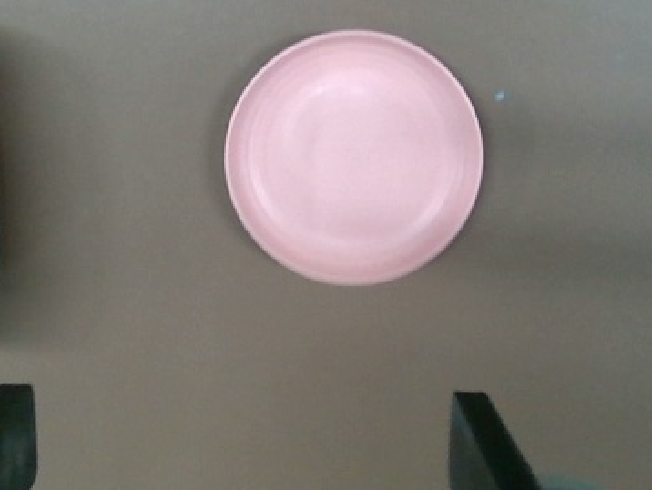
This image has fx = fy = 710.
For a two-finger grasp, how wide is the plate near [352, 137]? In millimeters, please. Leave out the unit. 199
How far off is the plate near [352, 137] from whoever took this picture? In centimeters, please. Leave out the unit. 56.2
